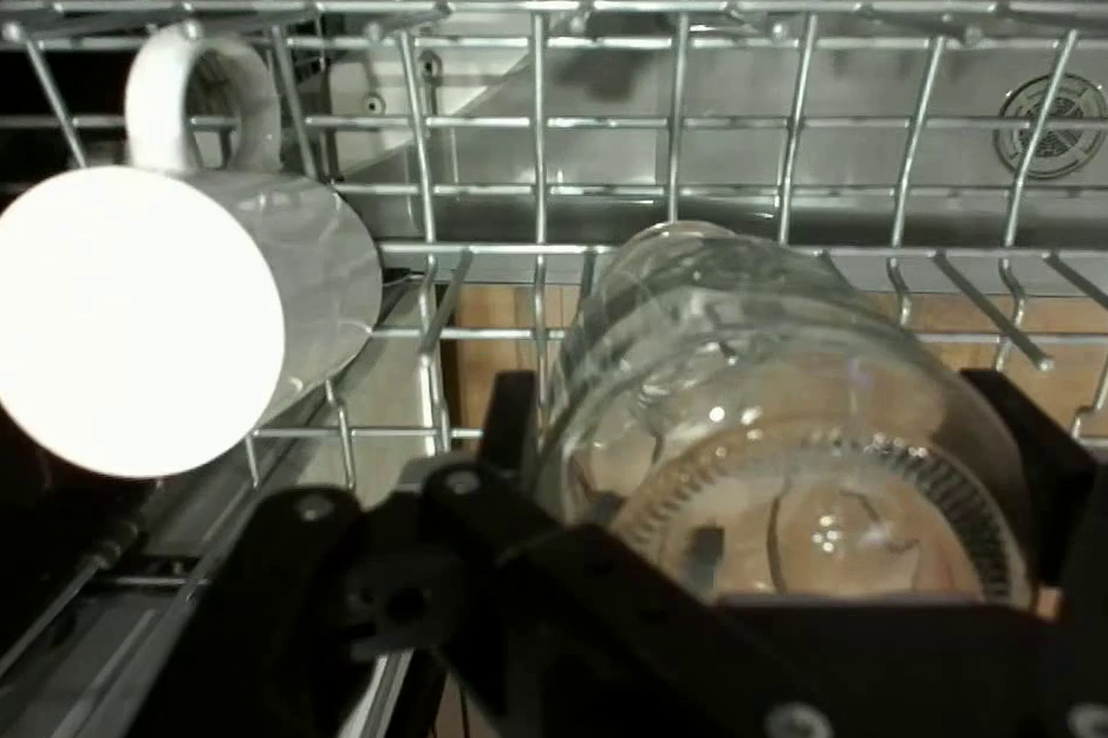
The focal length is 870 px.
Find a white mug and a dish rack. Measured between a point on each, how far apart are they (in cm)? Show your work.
White mug: at (176, 280), depth ~ 21.8 cm
Dish rack: at (92, 552), depth ~ 32.1 cm
Offset across the image ~ 12.4 cm
Depth offset = 32.1 - 21.8 = 10.3 cm
Distance = sqrt(offset across the image**2 + depth offset**2) = sqrt(12.4**2 + 10.3**2) = 16.1 cm
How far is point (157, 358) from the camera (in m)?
0.222
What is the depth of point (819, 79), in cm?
30.1
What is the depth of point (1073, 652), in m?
0.078
